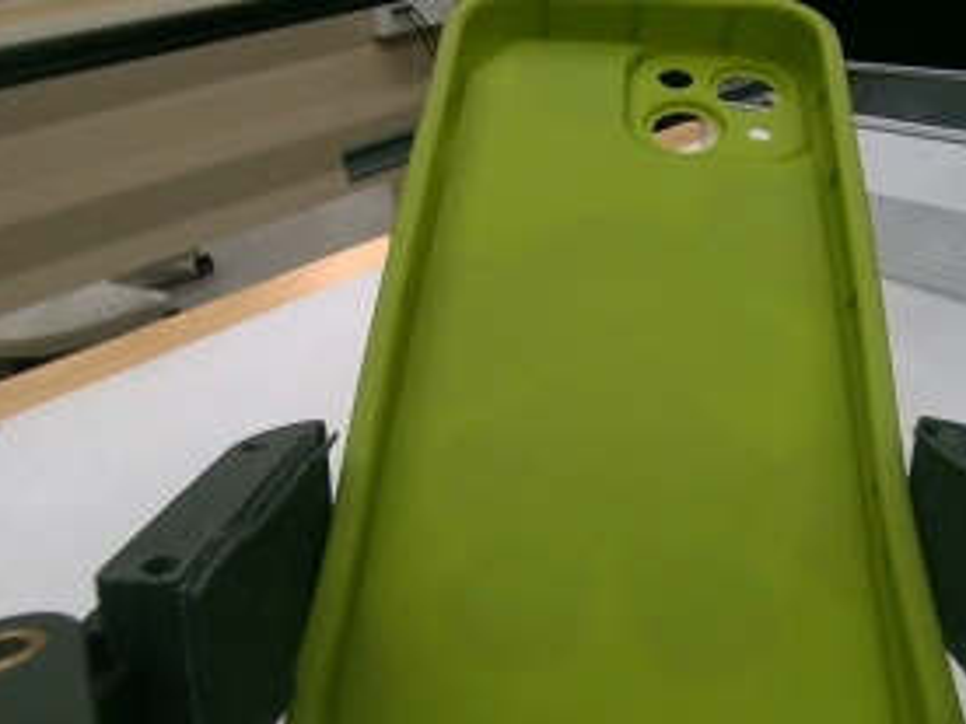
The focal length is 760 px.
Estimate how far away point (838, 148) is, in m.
0.121
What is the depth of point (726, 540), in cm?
9.3
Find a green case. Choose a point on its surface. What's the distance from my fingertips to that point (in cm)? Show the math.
Where the fingertips would meet: pixel (601, 469), depth ≈ 11.4 cm
Green case: pixel (624, 655), depth ≈ 8.7 cm
Forward = object depth - fingertip depth = 8.7 - 11.4 = -2.7 cm
Right of the fingertips ≈ 0.0 cm
Down from the fingertips ≈ 2.0 cm
Distance = √(forward² + right² + down²) = √((-2.7)² + 0.0² + 2.0²) = 3.4 cm
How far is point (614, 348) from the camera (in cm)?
10.7
